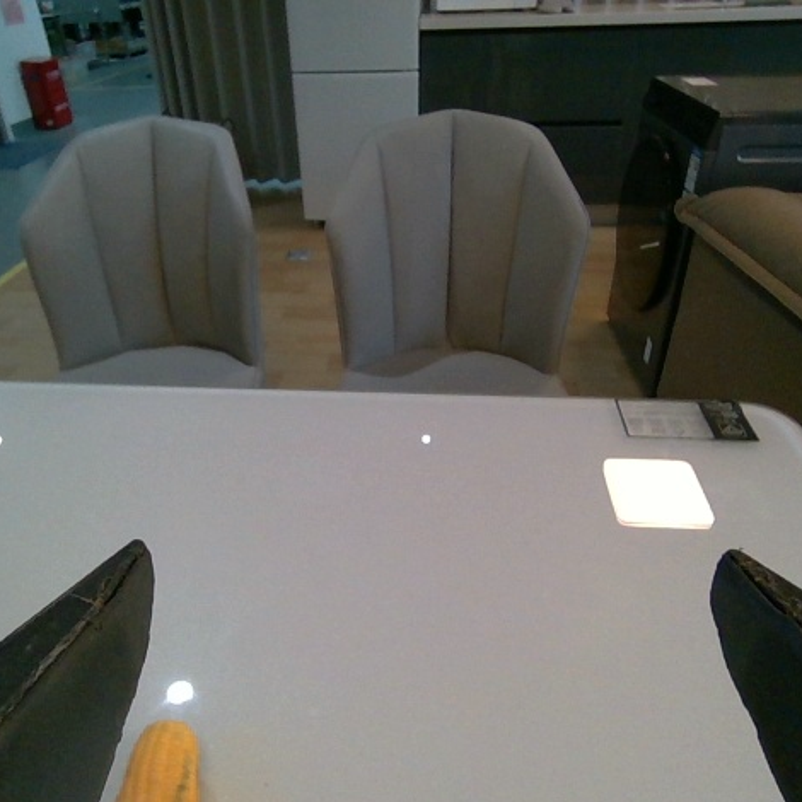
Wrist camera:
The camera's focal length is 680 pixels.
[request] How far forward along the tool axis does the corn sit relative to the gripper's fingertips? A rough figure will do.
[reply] Approx. 6 inches.
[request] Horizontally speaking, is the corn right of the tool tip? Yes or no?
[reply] no
